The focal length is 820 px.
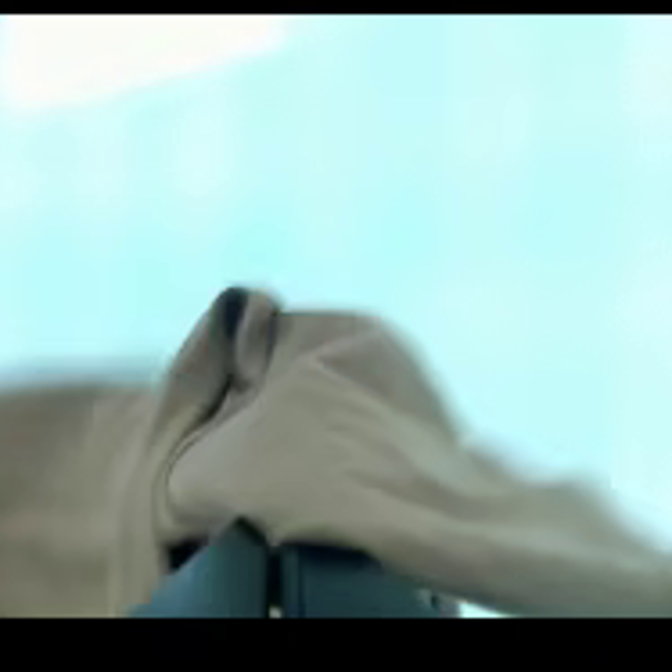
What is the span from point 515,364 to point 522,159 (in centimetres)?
9.0

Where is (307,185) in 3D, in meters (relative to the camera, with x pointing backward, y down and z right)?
(-0.423, -0.077, -0.015)

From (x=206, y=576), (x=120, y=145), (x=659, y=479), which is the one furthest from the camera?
(x=120, y=145)

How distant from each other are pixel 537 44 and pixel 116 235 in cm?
25.0

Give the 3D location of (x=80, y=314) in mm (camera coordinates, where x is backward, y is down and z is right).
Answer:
(-488, -13, -154)

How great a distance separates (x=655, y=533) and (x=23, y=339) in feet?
1.23

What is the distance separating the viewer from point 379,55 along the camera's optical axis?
16.08 inches

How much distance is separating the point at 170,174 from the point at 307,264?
10.4 centimetres

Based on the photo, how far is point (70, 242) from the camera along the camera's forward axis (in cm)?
49.5

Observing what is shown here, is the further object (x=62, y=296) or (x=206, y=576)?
(x=62, y=296)

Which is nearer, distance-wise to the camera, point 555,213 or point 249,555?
point 249,555

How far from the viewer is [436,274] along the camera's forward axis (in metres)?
0.39

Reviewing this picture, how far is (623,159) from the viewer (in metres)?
0.35

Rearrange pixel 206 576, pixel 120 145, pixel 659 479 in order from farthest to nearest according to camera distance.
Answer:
1. pixel 120 145
2. pixel 659 479
3. pixel 206 576

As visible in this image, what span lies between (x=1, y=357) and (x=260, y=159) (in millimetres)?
219

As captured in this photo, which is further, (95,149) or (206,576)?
(95,149)

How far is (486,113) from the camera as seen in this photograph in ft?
1.25

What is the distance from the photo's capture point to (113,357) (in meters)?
0.47

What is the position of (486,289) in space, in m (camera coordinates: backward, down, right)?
(-0.379, -0.021, 0.068)

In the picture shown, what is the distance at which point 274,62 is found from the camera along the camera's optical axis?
435mm

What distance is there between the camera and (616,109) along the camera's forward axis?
0.36 metres

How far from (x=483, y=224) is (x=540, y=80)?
0.216 ft

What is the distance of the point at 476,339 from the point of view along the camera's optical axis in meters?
0.38
